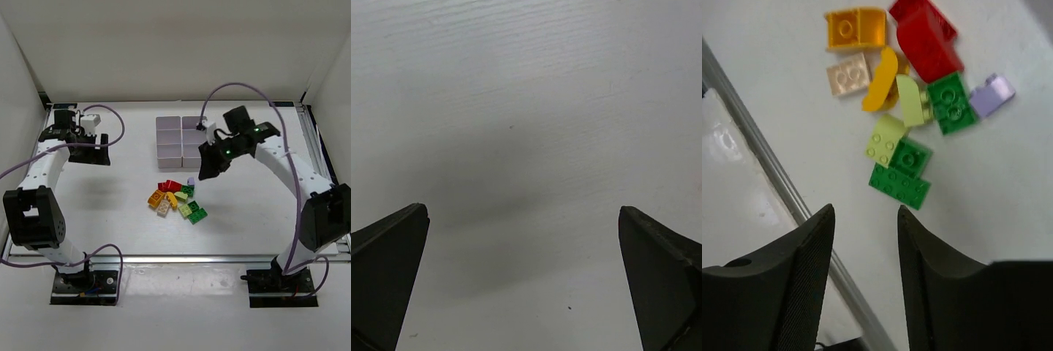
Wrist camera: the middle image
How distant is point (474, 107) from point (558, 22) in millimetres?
83

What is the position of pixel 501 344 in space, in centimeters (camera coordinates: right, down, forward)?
(-2.3, 15.6, 32.1)

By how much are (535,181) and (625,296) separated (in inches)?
5.82

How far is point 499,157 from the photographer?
10.42 inches

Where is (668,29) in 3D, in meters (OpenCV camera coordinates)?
(0.105, -0.107, 0.253)

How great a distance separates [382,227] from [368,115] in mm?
153

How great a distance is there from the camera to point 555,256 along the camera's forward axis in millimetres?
299

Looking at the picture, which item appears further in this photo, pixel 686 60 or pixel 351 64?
pixel 686 60

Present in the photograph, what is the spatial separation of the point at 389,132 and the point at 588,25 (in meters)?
0.159

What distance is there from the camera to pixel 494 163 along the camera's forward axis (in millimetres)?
265

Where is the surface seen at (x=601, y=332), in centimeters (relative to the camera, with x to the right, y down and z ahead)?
(7.2, 15.1, 33.3)

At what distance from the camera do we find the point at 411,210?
0.136 meters

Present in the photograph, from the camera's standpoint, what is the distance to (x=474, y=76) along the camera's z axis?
24.4cm

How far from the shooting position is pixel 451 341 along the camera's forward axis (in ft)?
1.022

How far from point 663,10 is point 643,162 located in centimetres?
11.4

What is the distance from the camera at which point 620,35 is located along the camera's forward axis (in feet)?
0.818

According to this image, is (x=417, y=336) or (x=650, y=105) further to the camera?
(x=417, y=336)

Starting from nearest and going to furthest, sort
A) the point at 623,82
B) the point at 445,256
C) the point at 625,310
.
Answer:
the point at 623,82
the point at 445,256
the point at 625,310

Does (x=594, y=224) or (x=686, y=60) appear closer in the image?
(x=686, y=60)

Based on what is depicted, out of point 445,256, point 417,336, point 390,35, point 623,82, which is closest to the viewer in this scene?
point 390,35

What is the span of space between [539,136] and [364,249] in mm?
181

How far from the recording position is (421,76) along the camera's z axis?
0.784ft

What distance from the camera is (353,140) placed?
0.246 meters
